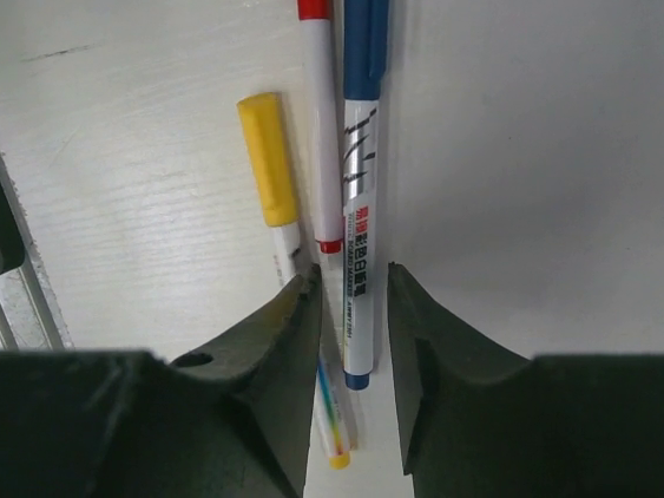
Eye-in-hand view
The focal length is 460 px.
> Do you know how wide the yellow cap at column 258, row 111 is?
The yellow cap at column 258, row 111: about 1.2 centimetres.
